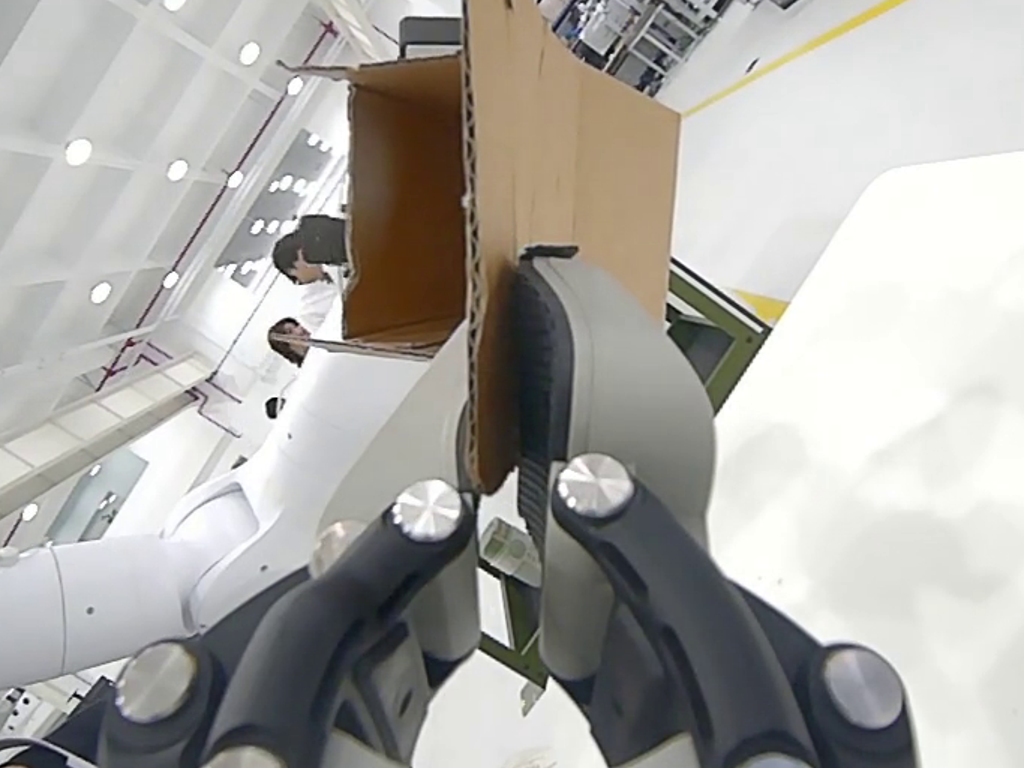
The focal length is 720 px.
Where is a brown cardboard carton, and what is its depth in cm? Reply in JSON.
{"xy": [501, 150], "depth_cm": 11.6}
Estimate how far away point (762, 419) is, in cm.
61.8
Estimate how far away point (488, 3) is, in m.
0.10
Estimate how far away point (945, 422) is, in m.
0.42
